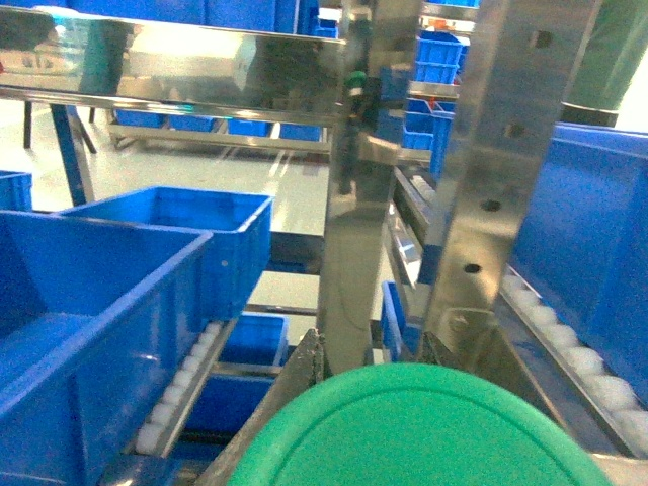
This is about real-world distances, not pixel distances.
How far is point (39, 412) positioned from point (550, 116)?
1.296ft

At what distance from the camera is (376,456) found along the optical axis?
0.063 metres

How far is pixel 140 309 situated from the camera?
1.352 feet

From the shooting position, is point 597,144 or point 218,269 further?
point 218,269

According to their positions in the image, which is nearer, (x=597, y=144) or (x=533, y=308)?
(x=597, y=144)

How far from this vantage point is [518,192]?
277 mm

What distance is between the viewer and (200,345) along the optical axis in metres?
0.627

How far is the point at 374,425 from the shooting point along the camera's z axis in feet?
0.221

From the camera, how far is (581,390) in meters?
0.345

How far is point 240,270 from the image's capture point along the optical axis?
71.4 centimetres

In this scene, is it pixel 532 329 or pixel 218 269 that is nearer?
pixel 532 329

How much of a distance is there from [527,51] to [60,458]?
0.437 metres

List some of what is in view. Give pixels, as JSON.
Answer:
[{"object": "steel post", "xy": [349, 233]}, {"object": "green button", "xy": [415, 435]}, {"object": "containers", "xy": [101, 305]}]

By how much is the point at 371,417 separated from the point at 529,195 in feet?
0.834

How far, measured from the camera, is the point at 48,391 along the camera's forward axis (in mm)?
291

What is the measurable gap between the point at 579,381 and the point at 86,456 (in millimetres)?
432

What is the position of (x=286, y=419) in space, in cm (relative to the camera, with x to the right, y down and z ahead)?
(-0.8, 2.9, 6.9)

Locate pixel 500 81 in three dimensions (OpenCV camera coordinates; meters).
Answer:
(0.102, -0.102, 0.244)
